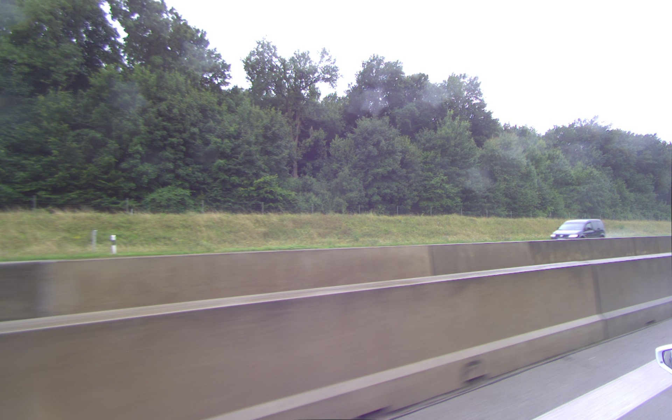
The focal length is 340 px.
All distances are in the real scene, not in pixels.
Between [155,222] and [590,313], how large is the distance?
2549cm

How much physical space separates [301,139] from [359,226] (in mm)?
29807

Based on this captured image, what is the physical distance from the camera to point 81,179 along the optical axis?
29723mm

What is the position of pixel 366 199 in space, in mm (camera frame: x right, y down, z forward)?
(3814, -1708, 47710)

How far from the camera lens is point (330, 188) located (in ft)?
152

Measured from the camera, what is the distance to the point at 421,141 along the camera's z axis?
5596 centimetres

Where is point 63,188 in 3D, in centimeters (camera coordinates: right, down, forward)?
(-2431, -204, 3043)

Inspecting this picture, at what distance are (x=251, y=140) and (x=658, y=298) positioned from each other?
3644 centimetres

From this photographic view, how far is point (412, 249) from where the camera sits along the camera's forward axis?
6718mm

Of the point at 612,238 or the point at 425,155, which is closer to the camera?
the point at 612,238

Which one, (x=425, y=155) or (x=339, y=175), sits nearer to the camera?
(x=339, y=175)

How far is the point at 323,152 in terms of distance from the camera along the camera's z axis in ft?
193

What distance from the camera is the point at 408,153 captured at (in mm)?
50274

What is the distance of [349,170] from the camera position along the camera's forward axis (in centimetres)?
4703

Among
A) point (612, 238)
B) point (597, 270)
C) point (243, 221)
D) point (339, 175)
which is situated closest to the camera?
point (597, 270)

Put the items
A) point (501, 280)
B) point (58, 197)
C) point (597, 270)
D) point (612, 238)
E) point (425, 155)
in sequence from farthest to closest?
point (425, 155) > point (58, 197) > point (612, 238) > point (597, 270) > point (501, 280)

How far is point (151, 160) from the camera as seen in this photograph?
3387 cm

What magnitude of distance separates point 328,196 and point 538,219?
30.0 meters

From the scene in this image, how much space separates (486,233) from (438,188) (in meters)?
13.7

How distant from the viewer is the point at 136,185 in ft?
111

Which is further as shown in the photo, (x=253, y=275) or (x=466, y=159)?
(x=466, y=159)

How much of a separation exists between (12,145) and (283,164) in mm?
24003

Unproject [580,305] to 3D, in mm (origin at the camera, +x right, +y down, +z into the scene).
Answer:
(2969, 1092, 4221)
